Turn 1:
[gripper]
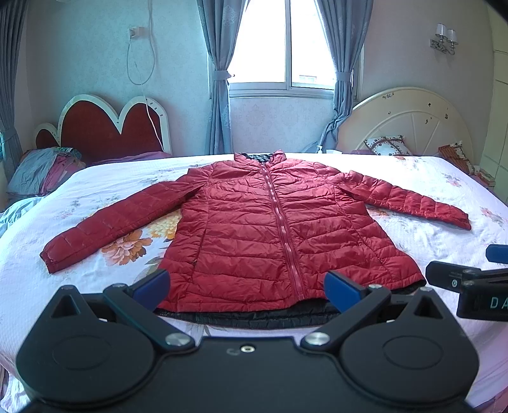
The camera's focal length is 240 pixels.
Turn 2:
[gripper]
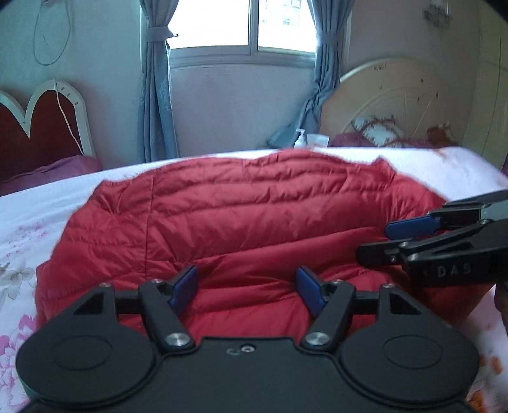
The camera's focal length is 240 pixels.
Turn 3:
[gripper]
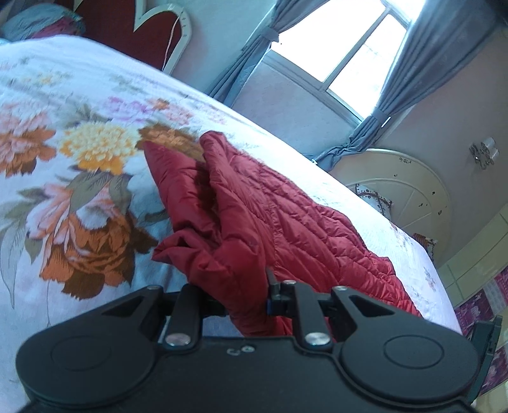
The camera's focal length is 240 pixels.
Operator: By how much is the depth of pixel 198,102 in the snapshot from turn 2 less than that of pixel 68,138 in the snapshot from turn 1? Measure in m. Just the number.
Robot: 0.40
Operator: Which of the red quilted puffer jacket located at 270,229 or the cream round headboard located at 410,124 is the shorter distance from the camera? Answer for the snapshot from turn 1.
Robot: red quilted puffer jacket
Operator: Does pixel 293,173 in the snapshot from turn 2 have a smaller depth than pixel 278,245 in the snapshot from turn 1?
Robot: Yes
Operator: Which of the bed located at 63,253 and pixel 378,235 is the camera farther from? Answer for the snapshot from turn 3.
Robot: pixel 378,235
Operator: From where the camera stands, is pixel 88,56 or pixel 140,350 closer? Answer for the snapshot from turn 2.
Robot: pixel 140,350
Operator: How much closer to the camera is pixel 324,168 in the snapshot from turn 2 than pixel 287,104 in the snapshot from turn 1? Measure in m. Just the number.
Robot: 1.31
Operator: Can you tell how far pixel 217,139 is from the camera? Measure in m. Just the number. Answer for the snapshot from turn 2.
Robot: 1.25
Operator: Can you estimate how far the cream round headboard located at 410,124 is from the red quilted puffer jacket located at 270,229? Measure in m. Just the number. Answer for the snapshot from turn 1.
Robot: 1.81
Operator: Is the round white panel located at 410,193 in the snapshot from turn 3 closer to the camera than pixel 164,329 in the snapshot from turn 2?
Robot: No
